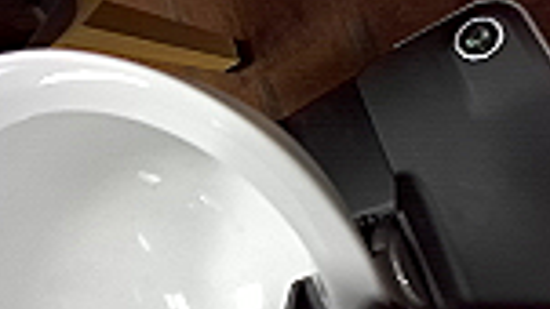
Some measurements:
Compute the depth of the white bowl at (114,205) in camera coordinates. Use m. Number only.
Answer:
0.166
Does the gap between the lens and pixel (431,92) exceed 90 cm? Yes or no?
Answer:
No.
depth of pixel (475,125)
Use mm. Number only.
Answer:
422
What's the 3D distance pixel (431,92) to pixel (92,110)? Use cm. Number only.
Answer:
44.3
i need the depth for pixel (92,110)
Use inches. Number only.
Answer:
4.9
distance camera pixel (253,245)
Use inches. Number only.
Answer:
6.5
